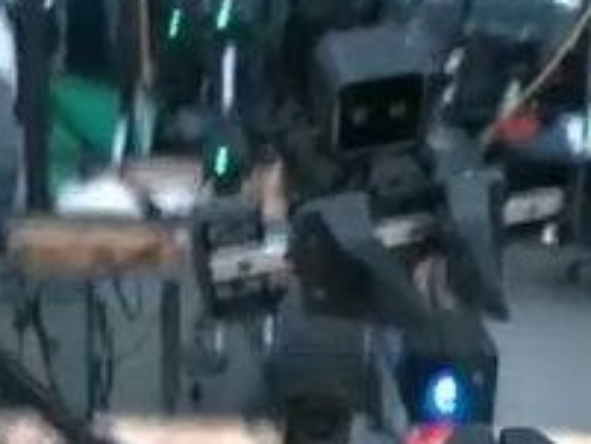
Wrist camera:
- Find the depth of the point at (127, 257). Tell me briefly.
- The point at (127, 257) is at a depth of 168.0 cm.
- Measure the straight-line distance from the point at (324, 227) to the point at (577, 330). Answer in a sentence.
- Going straight from the point at (324, 227) to the point at (577, 330) covers 374.9 cm.
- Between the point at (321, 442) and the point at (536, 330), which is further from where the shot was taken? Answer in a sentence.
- Out of the point at (536, 330) and the point at (321, 442), the one further from the camera is the point at (536, 330).
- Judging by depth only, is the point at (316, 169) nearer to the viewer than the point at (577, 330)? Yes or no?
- Yes
